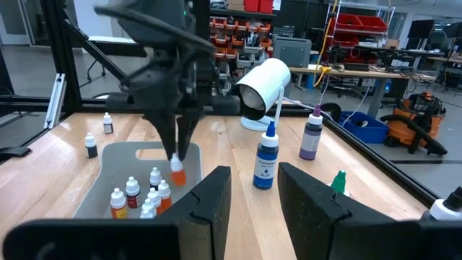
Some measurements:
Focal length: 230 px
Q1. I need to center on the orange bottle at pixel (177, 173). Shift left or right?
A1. left

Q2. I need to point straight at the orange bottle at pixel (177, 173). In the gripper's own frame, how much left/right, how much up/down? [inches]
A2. left 3.6, down 4.9

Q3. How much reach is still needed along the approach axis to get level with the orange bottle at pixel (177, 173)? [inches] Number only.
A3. 8.0

